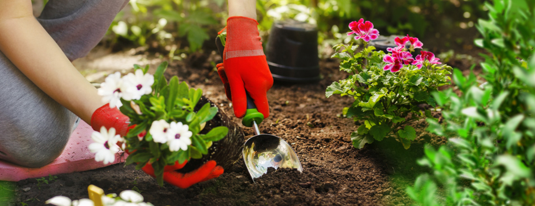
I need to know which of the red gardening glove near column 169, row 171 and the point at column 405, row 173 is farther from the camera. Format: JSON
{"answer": "point at column 405, row 173"}

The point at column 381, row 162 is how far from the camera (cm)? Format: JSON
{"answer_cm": 72.4}

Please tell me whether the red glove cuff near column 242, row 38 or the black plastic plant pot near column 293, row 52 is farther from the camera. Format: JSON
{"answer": "black plastic plant pot"}

